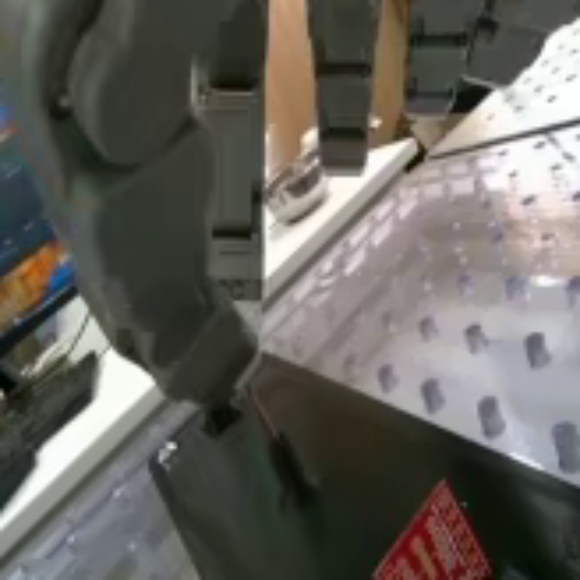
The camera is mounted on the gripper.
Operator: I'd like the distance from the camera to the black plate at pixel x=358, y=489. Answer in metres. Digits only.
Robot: 0.137
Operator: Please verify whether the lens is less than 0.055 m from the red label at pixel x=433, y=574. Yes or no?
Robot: No.
